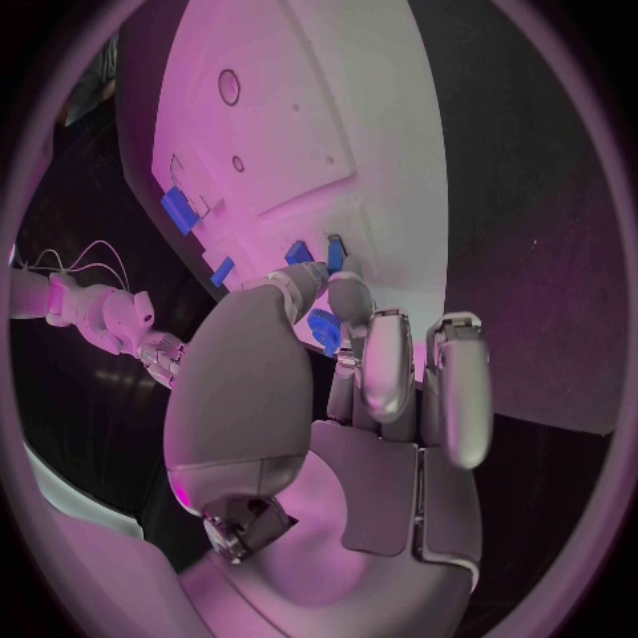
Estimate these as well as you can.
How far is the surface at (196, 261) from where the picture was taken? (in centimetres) 40.9
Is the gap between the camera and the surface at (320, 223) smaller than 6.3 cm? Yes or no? No.
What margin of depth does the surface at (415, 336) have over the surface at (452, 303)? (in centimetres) 5.1
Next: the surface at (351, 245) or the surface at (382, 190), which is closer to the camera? surface at (382, 190)
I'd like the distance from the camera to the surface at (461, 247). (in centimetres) 9.1
